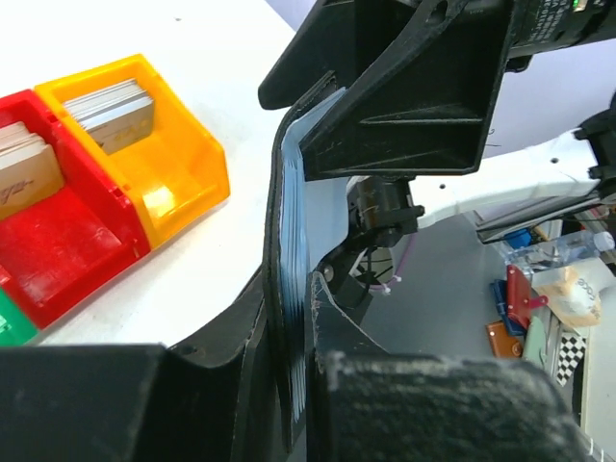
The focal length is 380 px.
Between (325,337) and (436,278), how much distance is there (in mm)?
626

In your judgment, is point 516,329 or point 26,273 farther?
point 516,329

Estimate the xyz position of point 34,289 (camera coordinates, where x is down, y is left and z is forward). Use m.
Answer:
(0.052, 0.260, 0.358)

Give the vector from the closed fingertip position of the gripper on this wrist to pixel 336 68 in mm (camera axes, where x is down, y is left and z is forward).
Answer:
(-115, -23, 72)

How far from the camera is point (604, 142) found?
39.4 centimetres

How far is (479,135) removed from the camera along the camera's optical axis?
0.15 meters

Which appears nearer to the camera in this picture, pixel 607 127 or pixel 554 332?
pixel 607 127

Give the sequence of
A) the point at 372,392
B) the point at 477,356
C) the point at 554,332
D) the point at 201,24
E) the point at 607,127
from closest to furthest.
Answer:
the point at 372,392, the point at 607,127, the point at 201,24, the point at 477,356, the point at 554,332

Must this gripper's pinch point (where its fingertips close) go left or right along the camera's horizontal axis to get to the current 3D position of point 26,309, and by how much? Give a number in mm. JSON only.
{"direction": "left", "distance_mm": 227}

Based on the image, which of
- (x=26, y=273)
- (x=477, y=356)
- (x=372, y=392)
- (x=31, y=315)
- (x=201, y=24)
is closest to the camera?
(x=372, y=392)

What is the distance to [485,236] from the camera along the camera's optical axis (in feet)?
2.53

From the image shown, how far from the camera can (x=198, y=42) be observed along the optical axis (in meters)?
0.56

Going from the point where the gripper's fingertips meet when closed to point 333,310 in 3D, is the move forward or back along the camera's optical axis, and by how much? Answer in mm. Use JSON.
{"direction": "back", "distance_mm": 49}

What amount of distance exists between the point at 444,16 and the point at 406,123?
0.04 meters

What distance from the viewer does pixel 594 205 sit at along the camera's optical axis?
0.63 metres

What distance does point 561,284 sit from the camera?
759 mm

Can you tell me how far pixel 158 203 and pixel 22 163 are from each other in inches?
5.38

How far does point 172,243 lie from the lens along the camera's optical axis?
1.459ft

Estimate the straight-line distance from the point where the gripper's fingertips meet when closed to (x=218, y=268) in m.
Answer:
0.33

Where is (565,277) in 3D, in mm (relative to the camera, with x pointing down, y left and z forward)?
(86, -528, 761)

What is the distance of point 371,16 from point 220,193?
0.29 meters

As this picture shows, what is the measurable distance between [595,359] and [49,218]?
1.06 meters

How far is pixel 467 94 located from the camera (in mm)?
149

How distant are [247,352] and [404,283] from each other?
22.66 inches

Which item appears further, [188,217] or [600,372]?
[600,372]

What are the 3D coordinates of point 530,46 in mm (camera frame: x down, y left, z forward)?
(-89, -107, 177)

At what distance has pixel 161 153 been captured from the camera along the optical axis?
1.540 ft
